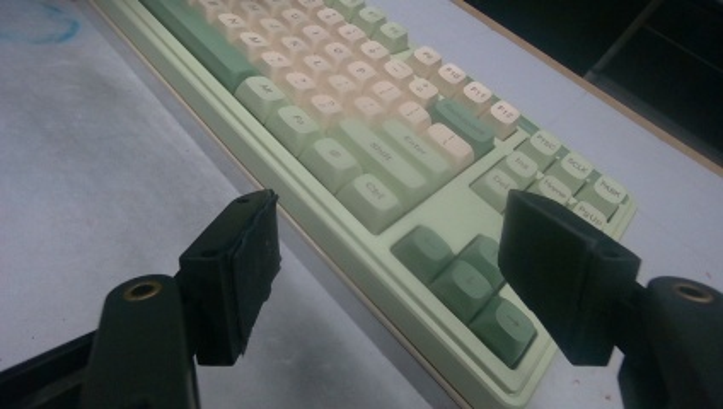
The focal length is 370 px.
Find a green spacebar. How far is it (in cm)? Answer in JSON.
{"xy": [224, 62], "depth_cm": 16.8}
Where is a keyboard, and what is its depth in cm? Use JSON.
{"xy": [393, 150], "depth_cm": 16.2}
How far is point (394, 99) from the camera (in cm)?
18.6
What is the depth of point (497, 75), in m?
0.33
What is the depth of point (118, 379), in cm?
4.8
